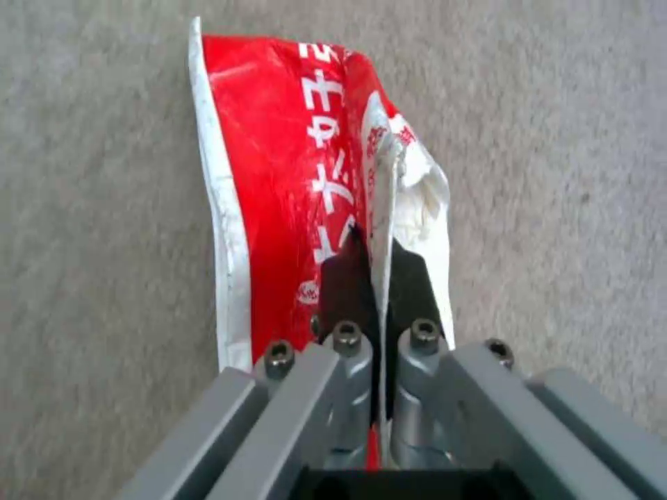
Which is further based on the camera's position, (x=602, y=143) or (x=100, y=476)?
(x=602, y=143)

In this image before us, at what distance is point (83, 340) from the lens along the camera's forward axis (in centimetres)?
10.6

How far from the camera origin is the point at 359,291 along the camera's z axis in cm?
11.0

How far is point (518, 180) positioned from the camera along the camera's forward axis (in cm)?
16.3

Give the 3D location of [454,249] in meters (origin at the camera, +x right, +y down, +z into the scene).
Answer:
(0.053, -0.001, 0.151)

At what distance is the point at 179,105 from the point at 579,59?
199 millimetres

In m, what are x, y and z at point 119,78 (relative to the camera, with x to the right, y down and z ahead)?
(-0.073, -0.044, 0.115)

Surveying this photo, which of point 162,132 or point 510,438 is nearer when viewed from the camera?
point 510,438

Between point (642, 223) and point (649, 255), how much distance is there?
0.014 meters

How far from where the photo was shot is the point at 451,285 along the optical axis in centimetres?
14.9

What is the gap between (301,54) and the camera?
0.136 meters

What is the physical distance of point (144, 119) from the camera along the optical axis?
11.6 cm

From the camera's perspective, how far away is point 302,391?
73 mm

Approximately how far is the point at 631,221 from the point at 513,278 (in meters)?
0.083

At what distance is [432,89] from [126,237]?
0.130 m

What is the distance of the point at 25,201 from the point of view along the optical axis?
10.5 centimetres

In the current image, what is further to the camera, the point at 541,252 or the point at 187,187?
the point at 541,252

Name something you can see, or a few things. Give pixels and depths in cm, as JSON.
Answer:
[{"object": "bag", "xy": [278, 174], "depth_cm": 13.0}]
